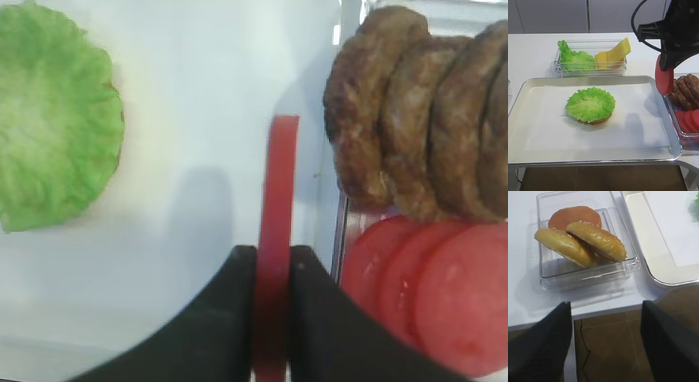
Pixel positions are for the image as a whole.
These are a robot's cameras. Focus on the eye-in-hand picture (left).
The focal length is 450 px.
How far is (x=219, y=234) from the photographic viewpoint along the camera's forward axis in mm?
270

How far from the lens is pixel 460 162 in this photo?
0.19 metres

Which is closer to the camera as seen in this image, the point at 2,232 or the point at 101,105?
the point at 101,105

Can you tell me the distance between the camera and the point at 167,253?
0.27 meters

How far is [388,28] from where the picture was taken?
0.19m

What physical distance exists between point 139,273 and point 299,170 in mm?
114

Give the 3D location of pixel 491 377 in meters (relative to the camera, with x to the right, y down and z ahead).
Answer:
(0.141, 0.110, 0.268)

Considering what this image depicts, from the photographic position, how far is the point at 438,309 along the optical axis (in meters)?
0.22

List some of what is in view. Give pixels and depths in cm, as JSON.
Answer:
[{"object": "patties", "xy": [448, 117], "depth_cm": 18.8}, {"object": "red slice", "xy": [276, 237], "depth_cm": 10.5}]

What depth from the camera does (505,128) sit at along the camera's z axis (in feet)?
0.61

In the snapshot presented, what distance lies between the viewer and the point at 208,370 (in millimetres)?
62

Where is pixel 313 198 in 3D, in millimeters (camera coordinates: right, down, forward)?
(35, 4, 261)

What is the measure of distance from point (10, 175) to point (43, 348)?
0.11 m

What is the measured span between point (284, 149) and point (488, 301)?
0.18 metres

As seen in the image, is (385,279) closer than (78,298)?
Yes

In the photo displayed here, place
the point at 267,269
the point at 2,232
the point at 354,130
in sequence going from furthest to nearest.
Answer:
the point at 2,232
the point at 354,130
the point at 267,269

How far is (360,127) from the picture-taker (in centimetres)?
18.5

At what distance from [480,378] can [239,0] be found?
0.26 metres
